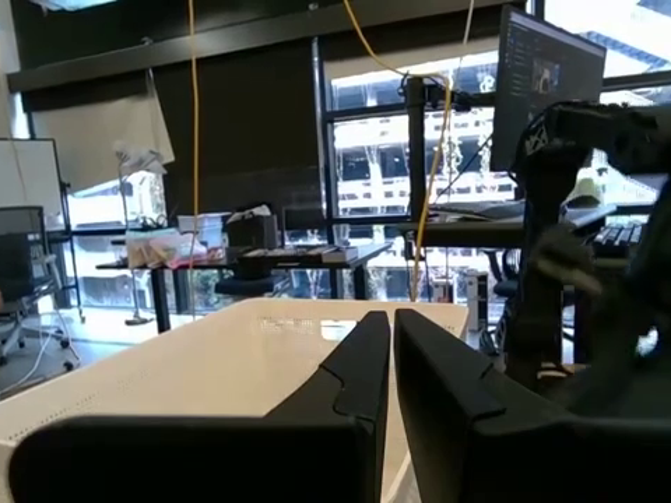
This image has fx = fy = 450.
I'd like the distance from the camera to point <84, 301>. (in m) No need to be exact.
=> approximately 4.50 metres
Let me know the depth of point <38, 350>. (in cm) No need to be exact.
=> approximately 370 centimetres
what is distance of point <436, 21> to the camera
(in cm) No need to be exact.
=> approximately 349 centimetres
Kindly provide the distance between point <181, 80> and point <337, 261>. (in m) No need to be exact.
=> approximately 2.70 metres
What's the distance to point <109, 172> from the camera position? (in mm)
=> approximately 4316 millimetres
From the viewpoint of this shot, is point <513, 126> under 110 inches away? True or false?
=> true
